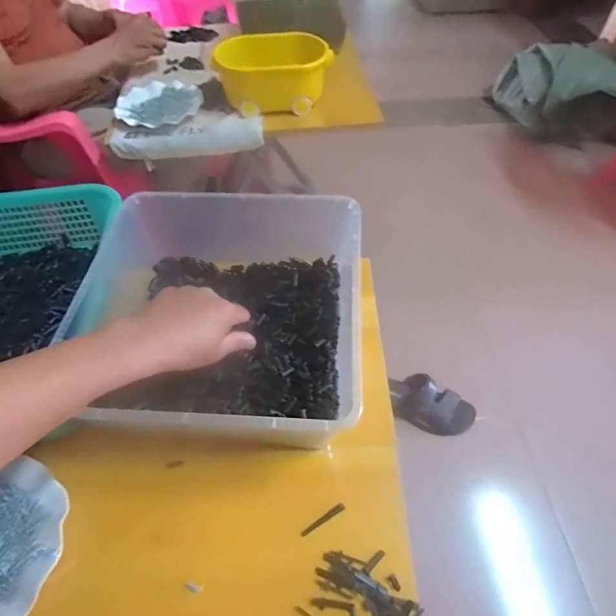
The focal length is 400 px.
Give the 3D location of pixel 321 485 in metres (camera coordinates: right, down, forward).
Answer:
(0.015, 0.192, 0.432)

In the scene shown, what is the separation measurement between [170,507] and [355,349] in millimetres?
266

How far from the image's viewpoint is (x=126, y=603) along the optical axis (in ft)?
1.26

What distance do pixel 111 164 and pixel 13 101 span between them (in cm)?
22.0

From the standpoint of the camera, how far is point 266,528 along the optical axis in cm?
41.1

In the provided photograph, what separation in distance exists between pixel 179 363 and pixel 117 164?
2.766 ft

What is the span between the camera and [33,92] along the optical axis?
0.90 meters

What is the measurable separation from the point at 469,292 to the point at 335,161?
67.5cm

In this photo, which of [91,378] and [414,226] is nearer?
[91,378]

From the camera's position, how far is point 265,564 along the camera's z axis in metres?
0.40

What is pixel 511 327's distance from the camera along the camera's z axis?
4.466 ft

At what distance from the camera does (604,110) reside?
1.38 metres

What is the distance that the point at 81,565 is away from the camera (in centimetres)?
40.9

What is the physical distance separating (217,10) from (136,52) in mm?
1053

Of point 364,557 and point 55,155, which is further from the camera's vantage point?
point 55,155

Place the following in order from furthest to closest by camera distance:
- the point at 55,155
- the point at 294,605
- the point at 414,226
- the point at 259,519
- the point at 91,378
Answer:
the point at 414,226 > the point at 55,155 > the point at 259,519 > the point at 294,605 > the point at 91,378

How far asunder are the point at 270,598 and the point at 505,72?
2067 mm

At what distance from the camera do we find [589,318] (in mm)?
1253

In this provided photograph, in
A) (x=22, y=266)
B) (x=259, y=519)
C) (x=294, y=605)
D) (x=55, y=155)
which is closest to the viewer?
(x=294, y=605)

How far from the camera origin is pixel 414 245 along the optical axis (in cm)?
149.0

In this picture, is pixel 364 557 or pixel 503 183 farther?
pixel 503 183

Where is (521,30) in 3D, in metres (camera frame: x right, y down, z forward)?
(1.144, -1.487, 2.144)

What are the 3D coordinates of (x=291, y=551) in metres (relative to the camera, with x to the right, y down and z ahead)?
(-0.017, 0.244, 0.401)
